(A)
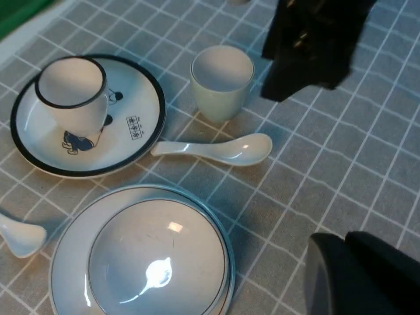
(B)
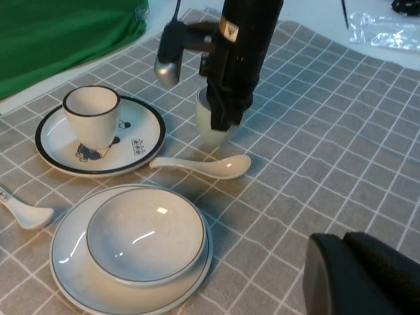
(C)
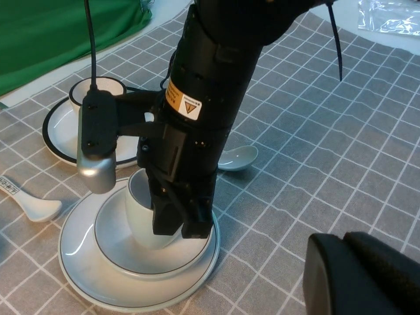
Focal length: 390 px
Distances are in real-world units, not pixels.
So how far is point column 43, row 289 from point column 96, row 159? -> 232 millimetres
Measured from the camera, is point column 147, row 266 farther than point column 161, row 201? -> yes
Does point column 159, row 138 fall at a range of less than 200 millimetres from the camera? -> no
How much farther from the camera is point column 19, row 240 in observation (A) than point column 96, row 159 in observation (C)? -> 151 millimetres
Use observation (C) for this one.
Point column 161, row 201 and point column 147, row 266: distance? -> 109 millimetres
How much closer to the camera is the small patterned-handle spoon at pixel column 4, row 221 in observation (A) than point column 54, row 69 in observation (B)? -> 306 millimetres
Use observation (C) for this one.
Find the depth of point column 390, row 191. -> 549 millimetres
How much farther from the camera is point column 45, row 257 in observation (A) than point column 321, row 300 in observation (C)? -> 306 millimetres
